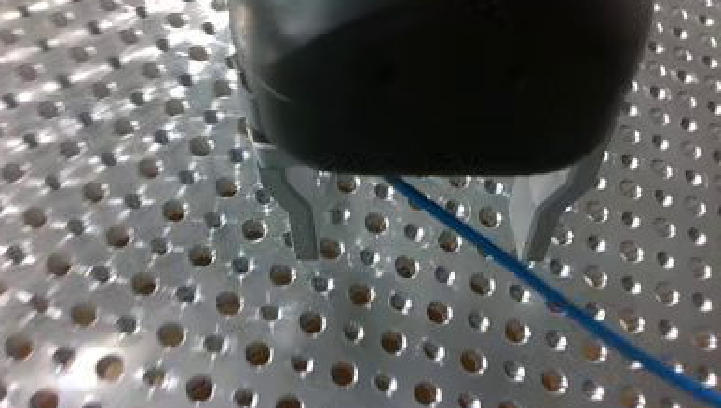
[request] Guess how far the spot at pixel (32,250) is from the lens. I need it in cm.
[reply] approx. 19.2 cm
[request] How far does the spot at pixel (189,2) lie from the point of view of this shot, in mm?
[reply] approx. 248 mm
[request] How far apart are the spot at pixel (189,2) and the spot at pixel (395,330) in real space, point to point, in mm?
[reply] approx. 164 mm
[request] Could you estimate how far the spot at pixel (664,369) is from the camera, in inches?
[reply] approx. 7.7 in
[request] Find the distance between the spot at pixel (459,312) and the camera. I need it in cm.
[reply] approx. 19.9 cm
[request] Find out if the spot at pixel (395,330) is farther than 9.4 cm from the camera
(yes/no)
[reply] yes
